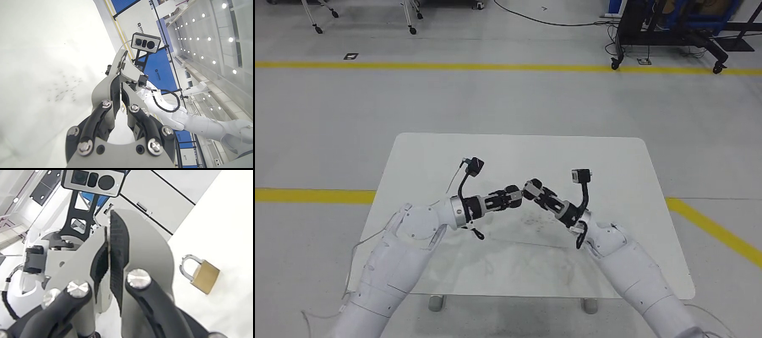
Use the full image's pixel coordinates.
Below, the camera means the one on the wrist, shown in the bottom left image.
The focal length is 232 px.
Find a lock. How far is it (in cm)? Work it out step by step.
Position in the image: (202, 274)
Endpoints: (191, 283), (205, 260)
Apparent size = √((205 - 191)² + (283 - 260)²) = 27 px
Real size ≈ 4.3 cm
Depth = focal length · real size / apparent size = 232 · 4.3 / 27 = 36.9 cm
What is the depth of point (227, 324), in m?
0.274
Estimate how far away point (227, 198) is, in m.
0.486
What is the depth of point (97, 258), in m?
0.105
